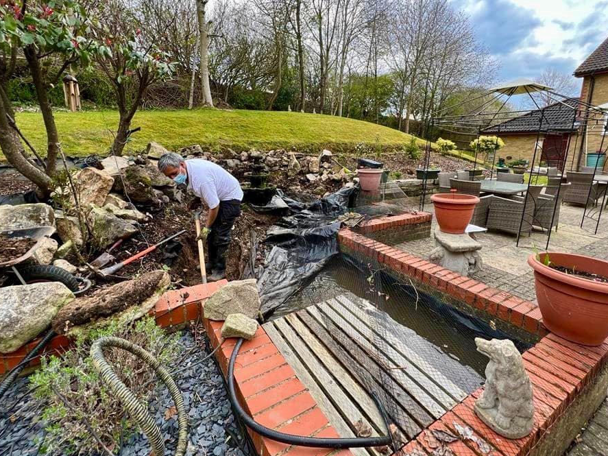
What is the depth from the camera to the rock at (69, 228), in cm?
251.8
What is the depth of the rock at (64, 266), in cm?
214.5
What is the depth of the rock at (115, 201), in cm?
337.2
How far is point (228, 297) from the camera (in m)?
1.787
